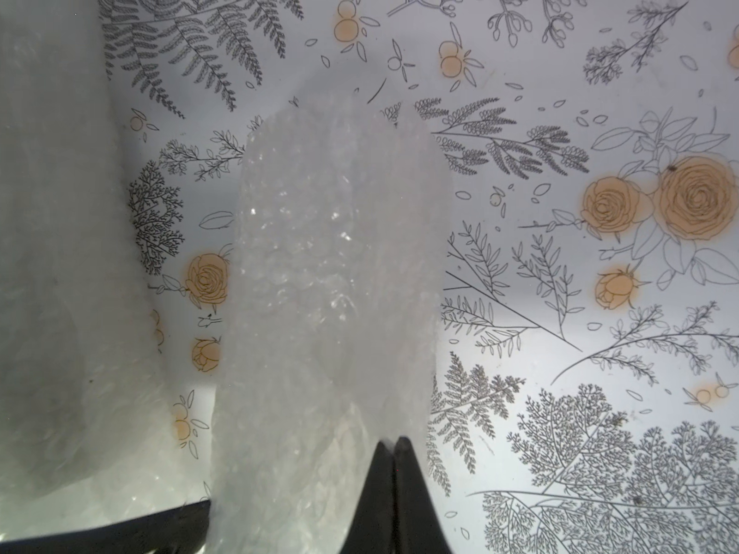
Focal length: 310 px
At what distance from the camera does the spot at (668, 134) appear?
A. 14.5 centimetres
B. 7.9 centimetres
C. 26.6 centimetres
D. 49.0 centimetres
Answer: A. 14.5 centimetres
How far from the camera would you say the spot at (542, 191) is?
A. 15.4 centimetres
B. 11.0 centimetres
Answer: A. 15.4 centimetres
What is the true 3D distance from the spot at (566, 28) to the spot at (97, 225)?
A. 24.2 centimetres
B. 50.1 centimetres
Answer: A. 24.2 centimetres
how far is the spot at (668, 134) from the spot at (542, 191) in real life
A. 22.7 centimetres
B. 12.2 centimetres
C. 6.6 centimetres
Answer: C. 6.6 centimetres
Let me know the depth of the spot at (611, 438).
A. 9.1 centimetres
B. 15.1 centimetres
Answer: B. 15.1 centimetres
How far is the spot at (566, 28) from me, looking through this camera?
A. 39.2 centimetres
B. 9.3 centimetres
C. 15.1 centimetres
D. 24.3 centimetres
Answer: C. 15.1 centimetres
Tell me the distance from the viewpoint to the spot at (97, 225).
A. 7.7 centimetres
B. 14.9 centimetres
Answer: B. 14.9 centimetres
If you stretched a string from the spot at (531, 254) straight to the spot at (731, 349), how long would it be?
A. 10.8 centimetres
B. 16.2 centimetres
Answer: A. 10.8 centimetres
